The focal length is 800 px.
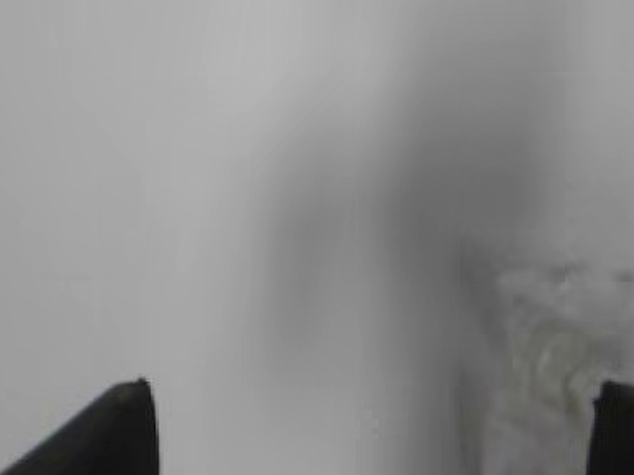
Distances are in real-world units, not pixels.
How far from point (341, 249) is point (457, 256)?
0.038 metres

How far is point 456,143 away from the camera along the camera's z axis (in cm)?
25.2

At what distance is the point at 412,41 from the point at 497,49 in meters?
0.026

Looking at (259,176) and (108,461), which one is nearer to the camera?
(108,461)

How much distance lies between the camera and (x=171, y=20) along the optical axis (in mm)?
251

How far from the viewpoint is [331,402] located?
0.275 metres

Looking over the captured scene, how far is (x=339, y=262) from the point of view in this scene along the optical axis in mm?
264

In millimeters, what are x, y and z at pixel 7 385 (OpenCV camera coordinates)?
(-106, 51, 284)

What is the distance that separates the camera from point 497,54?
24.6 cm

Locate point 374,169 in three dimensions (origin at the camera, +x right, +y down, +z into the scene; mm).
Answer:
(18, -22, 256)

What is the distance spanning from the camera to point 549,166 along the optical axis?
0.252 metres

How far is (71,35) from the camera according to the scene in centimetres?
25.5

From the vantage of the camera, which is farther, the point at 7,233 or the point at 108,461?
the point at 7,233

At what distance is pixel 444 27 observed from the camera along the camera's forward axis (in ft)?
0.804

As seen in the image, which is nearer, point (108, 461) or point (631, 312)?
point (108, 461)

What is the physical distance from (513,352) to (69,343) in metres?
0.148

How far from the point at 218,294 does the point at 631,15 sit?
15.7cm
